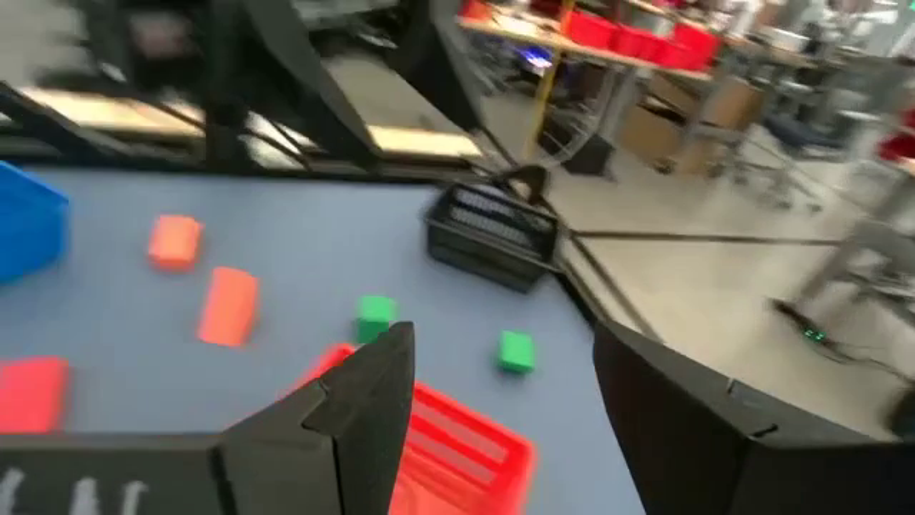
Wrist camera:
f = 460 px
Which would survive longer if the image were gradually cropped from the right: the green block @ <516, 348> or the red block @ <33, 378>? the red block
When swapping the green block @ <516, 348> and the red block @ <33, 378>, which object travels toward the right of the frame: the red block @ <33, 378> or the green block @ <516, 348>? the red block
